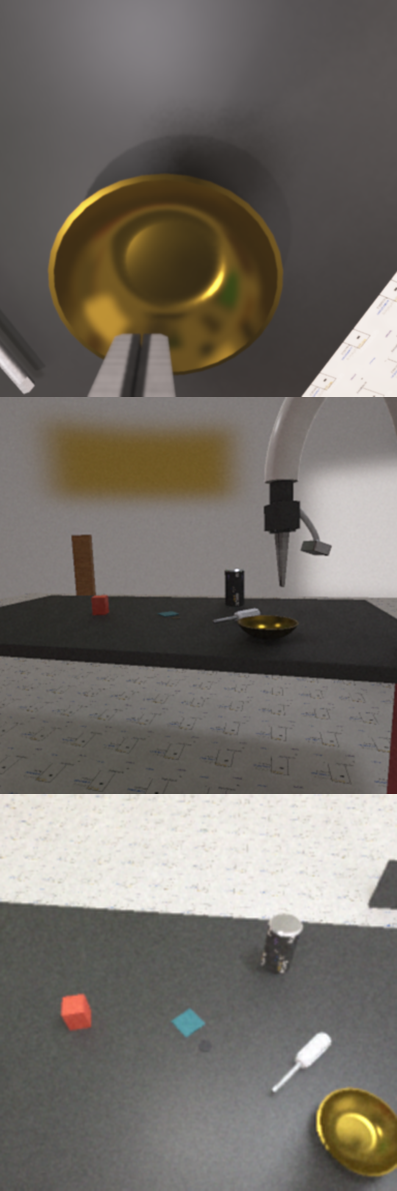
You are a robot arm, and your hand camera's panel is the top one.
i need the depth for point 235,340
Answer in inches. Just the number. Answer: 7.4
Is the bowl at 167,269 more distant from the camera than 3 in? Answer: yes
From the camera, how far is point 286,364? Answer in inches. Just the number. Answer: 9.2
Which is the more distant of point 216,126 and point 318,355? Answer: point 318,355
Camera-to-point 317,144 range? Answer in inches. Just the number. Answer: 7.1
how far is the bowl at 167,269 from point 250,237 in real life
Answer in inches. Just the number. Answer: 2.4
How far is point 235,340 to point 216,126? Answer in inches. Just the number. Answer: 5.2
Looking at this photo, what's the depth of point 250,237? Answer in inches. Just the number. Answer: 6.9
